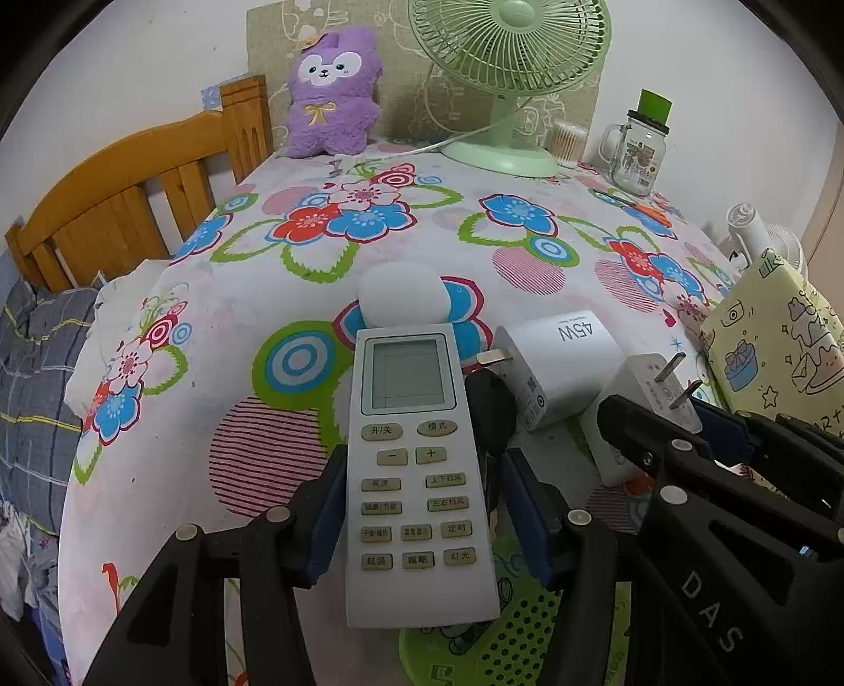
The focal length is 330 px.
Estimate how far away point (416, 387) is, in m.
0.122
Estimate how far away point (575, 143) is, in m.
0.379
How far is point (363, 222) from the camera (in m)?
0.237
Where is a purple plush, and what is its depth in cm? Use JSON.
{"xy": [320, 105], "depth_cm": 30.1}
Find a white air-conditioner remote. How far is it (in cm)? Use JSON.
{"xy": [420, 565], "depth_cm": 7.9}
